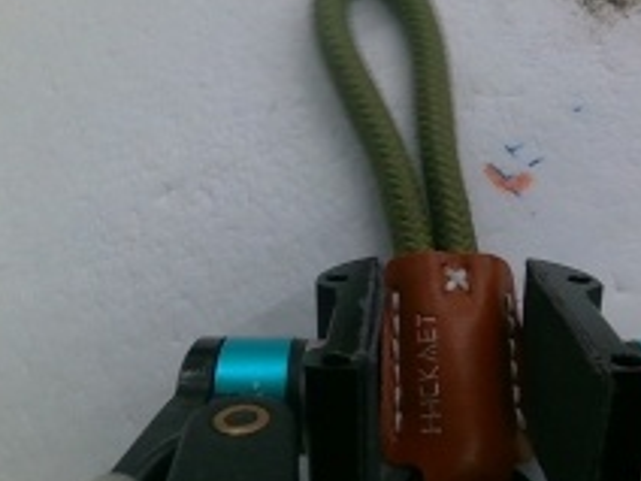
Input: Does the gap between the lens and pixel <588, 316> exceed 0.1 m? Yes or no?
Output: No
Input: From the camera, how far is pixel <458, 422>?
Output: 0.085 m
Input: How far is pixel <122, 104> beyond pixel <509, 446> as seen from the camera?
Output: 0.047 m
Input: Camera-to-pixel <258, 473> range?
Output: 0.061 m
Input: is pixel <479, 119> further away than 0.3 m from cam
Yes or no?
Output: No
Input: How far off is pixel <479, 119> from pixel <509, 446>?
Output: 0.066 m
